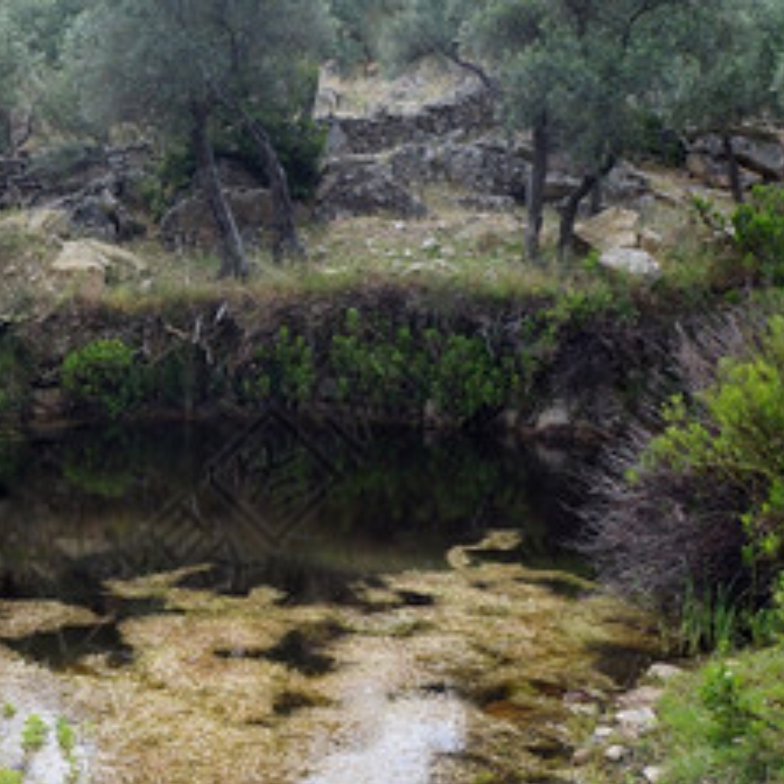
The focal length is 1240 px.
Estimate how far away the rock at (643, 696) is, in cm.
950.8
